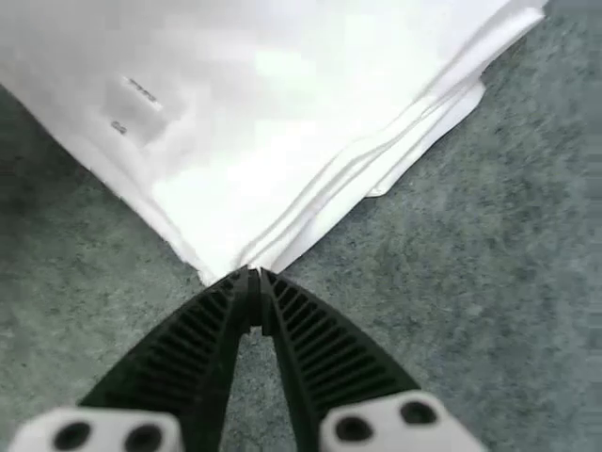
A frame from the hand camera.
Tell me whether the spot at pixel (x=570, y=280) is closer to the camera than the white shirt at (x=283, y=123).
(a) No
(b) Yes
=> a
